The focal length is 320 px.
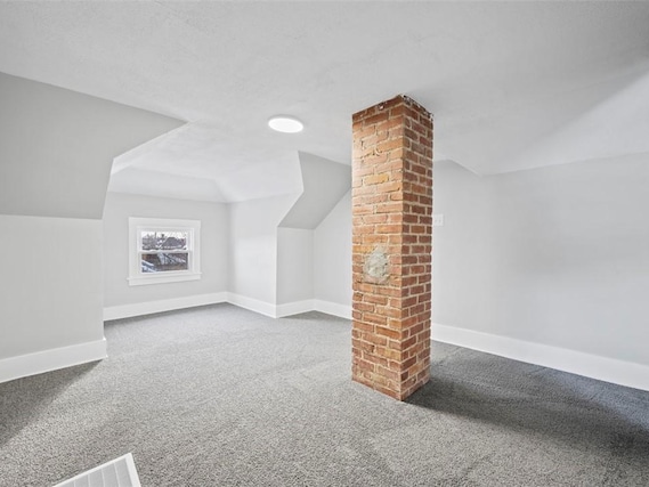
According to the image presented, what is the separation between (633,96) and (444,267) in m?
2.29

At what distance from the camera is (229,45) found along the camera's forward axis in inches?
69.7

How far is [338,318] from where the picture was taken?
4980 mm

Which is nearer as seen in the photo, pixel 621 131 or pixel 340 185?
pixel 621 131

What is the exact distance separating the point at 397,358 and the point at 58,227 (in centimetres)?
333

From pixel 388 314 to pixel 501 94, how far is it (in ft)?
5.87

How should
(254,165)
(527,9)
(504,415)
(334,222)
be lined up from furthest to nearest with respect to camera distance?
(334,222), (254,165), (504,415), (527,9)

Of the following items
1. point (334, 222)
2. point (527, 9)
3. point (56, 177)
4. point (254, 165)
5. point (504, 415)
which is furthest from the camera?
point (334, 222)

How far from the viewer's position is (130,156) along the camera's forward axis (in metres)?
3.51

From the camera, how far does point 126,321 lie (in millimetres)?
4775

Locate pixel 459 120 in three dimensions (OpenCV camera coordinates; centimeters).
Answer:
(115, -105, 271)

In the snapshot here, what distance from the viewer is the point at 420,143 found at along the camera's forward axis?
8.42 ft

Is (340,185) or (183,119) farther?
(340,185)

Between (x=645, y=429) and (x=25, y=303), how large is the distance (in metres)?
4.93

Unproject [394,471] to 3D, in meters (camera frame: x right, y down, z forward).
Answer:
(0.37, 1.22, 1.70)

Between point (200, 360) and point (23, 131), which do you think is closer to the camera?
point (23, 131)

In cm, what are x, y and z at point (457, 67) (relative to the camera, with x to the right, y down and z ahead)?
(83, -109, 197)

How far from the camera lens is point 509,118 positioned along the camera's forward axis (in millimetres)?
2589

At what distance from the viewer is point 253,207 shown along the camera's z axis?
5572 mm

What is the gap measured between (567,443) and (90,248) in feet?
13.9

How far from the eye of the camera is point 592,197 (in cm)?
290

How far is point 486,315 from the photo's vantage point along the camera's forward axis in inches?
141

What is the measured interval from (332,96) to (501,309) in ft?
9.31
